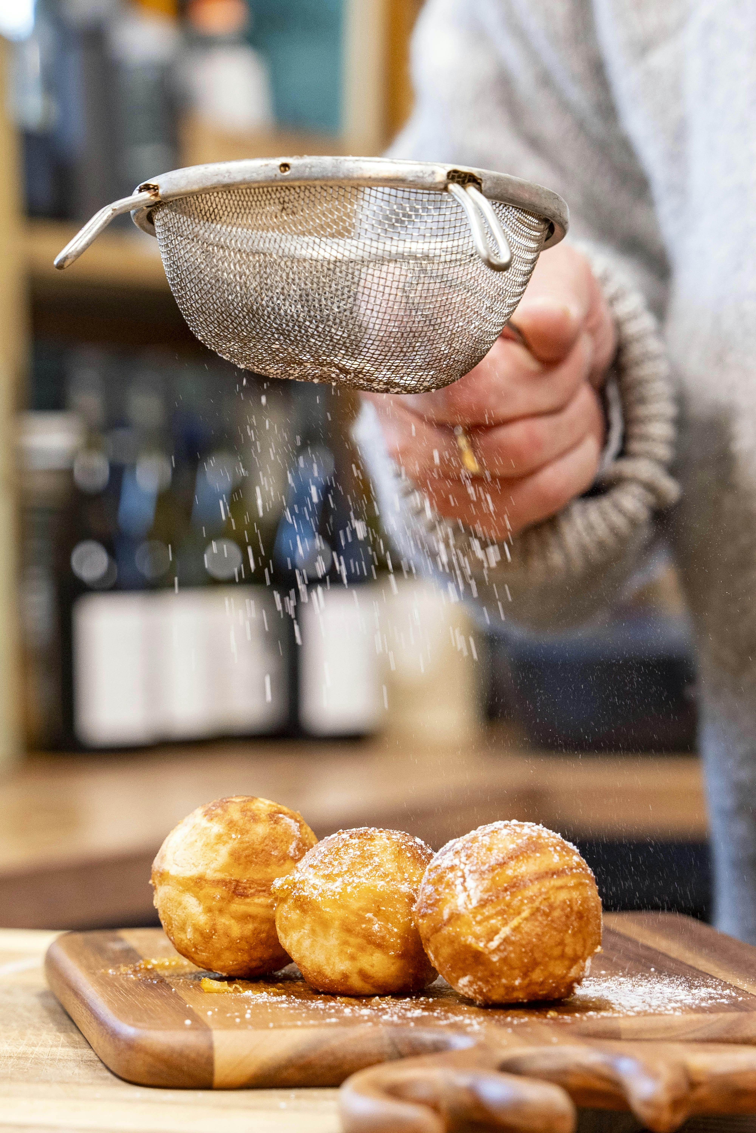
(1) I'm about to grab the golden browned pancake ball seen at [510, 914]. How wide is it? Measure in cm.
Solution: 4.8
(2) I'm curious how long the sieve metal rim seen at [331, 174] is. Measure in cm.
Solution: 12.2
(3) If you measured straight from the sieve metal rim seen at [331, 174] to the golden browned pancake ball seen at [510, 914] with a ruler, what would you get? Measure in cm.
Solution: 19.4
